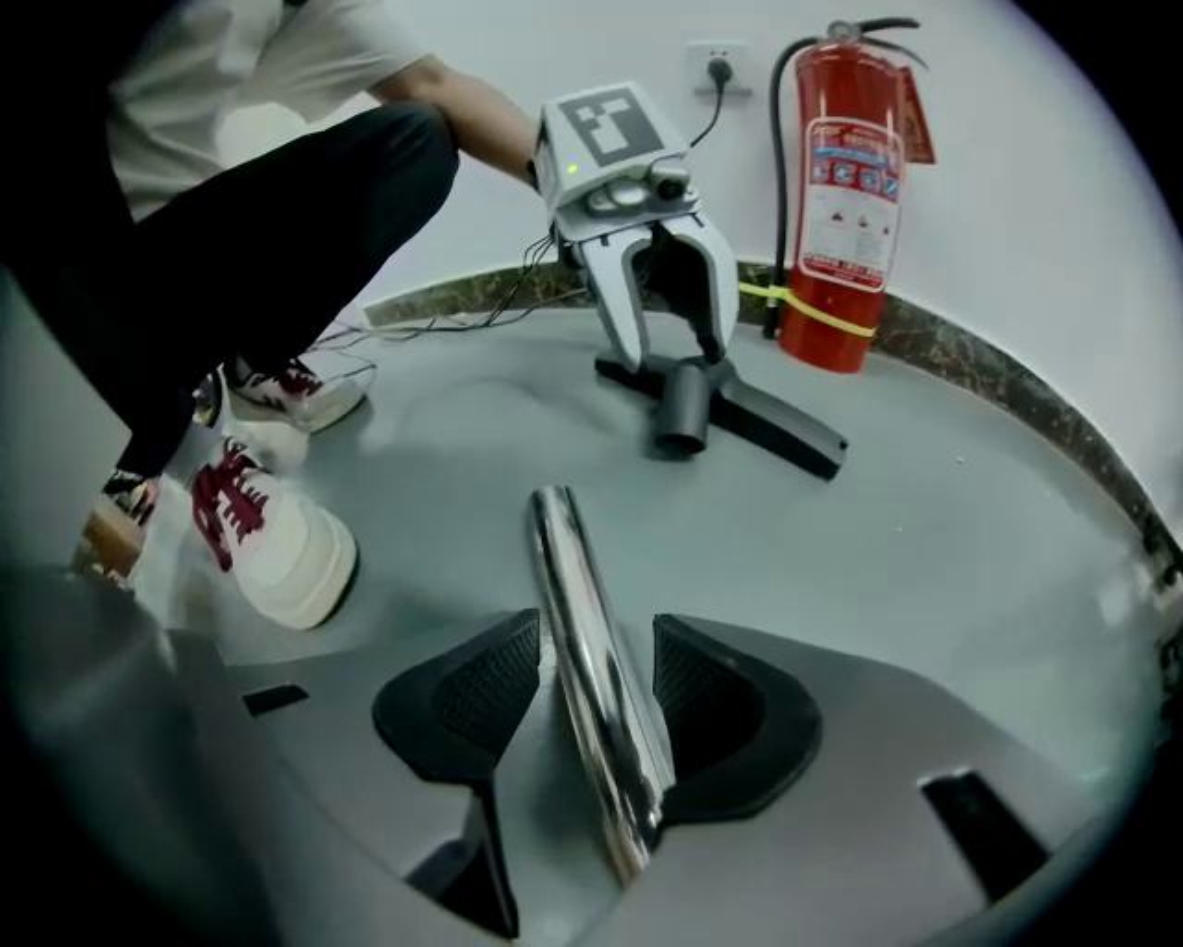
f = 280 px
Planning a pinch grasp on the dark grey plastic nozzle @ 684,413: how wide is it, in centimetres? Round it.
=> Around 4 cm.
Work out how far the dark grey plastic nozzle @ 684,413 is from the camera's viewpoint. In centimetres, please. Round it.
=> Around 19 cm.
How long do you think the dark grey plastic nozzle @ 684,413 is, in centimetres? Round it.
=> Around 8 cm.
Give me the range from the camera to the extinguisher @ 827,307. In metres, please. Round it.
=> Around 0.26 m.
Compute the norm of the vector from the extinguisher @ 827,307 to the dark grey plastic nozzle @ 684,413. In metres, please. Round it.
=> Around 0.29 m.
